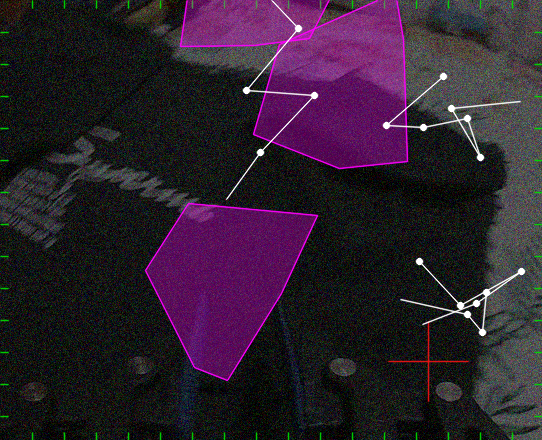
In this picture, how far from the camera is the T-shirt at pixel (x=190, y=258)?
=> 18.2 centimetres
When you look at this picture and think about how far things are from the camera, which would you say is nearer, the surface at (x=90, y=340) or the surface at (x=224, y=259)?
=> The surface at (x=90, y=340)
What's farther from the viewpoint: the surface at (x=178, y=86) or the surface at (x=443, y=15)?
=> The surface at (x=443, y=15)
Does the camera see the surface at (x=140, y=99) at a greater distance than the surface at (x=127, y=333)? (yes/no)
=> Yes
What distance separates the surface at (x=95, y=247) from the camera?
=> 18.5 centimetres
